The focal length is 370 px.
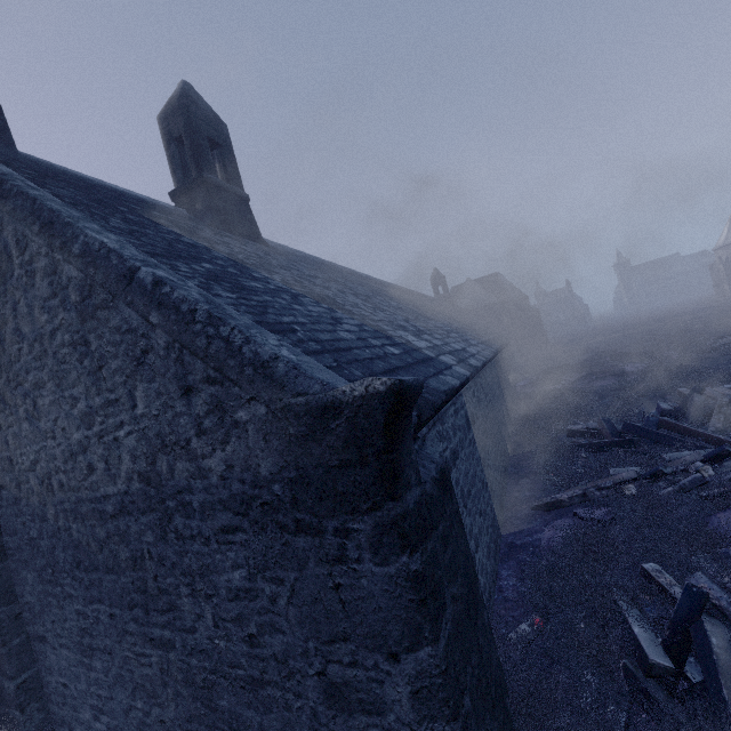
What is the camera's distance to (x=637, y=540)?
15.0 ft

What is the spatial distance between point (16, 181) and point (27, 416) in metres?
2.48

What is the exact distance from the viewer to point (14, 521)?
4.35 metres

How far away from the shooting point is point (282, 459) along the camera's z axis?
2352 mm

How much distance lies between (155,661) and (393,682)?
2497 millimetres

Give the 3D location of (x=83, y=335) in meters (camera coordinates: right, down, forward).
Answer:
(-2.49, -0.27, 3.23)

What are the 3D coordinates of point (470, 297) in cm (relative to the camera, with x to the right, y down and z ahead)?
(1422, -924, 4972)

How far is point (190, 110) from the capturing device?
10227 millimetres

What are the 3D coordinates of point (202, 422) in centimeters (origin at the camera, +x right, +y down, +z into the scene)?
(-118, 41, 265)

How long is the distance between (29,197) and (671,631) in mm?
7313

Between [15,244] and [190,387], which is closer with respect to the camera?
[190,387]

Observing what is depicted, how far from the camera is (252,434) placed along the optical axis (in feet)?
8.02

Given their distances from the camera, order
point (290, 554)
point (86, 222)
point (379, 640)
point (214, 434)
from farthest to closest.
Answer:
point (86, 222) > point (214, 434) > point (290, 554) > point (379, 640)

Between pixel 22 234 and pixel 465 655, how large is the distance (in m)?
5.22

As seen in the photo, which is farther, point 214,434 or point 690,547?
point 690,547

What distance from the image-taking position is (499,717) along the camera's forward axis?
260cm

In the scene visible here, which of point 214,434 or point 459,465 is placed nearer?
point 214,434

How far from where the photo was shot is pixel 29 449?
3.93m

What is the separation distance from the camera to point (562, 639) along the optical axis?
379cm

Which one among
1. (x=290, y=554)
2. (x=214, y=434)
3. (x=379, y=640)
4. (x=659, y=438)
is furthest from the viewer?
(x=659, y=438)

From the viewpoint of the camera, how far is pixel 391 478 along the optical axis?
82.1 inches

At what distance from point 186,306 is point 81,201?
422 centimetres

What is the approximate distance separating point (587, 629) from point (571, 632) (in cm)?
22
